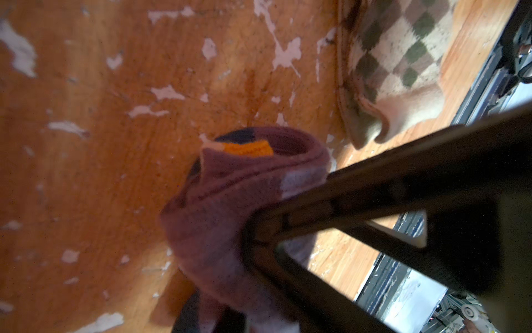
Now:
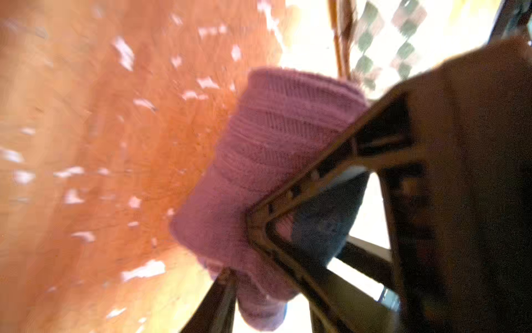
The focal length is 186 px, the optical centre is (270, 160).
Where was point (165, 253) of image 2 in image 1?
[123, 303]
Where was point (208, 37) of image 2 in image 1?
[164, 23]
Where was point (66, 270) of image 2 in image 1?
out of view
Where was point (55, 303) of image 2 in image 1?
out of view
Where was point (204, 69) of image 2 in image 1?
[160, 73]
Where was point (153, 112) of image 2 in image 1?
[83, 138]
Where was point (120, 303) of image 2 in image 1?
out of view
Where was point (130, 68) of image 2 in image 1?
[32, 73]
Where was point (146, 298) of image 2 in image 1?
out of view
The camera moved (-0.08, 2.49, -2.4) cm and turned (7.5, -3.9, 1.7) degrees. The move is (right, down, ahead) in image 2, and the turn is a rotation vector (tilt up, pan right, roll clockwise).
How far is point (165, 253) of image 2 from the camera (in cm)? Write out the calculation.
Same point in image 1: (123, 303)
Lens distortion: small, but non-square pixels can throw off triangulation
Depth ≈ 10.4 cm
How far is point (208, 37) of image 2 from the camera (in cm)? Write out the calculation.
Same point in image 1: (164, 23)
Lens distortion: small, but non-square pixels can throw off triangulation
Depth ≈ 9.3 cm
